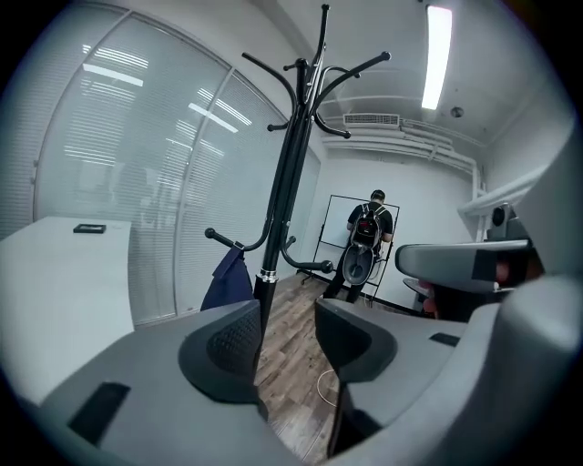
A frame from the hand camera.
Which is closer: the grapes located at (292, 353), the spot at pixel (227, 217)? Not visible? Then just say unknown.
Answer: unknown
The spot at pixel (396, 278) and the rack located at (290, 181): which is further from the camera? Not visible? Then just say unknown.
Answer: The spot at pixel (396, 278) is farther.
